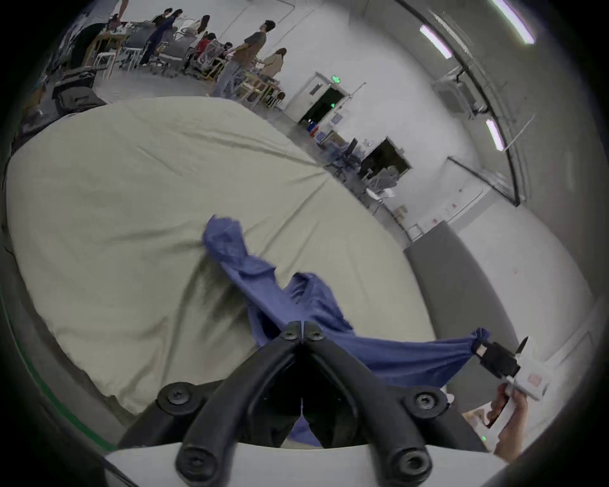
Question: What distance separates the point at x=407, y=106 from the camera? Answer in centimeters. Leave out the unit.
Answer: 463

Question: Along the viewing direction, how far away is the point at x=401, y=215? Answer in centimeters. Leave out the unit.
Answer: 708

Question: Now find how far the point at x=365, y=237 is from the point at x=401, y=215. Answer in centimeters. Leave out the unit.
Answer: 736

Question: What's the as-the-crow-flies distance from the point at x=426, y=228 to the point at x=337, y=115? Answer in centimeters. Leave out the unit.
Answer: 600

Question: Distance of the point at x=407, y=106 relative to the point at x=385, y=249? Answer in centimeters. Leave out the unit.
Answer: 700

